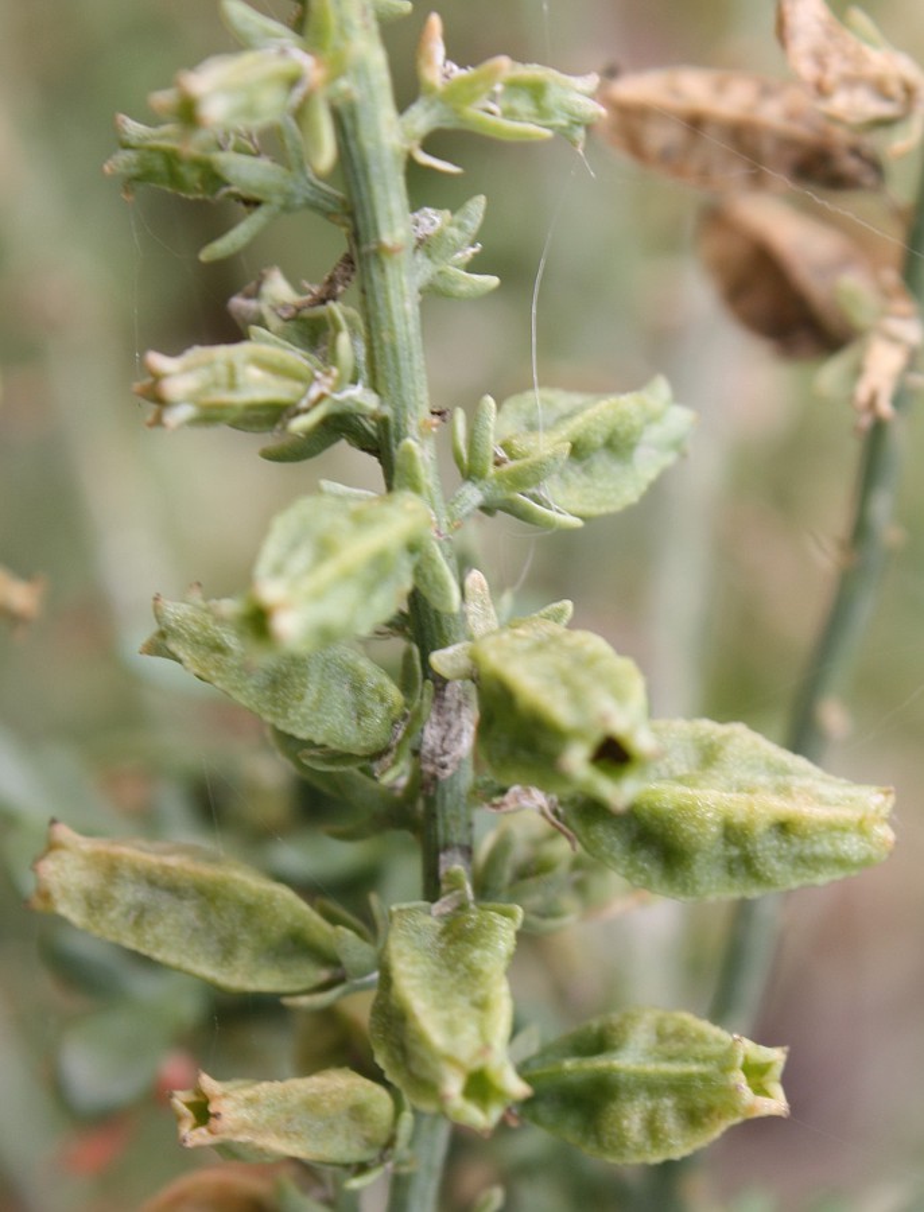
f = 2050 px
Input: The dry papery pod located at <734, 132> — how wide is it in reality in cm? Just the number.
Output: 0.6
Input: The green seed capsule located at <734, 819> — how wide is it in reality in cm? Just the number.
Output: 0.6
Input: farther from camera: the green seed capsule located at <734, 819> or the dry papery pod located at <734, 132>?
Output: dry papery pod
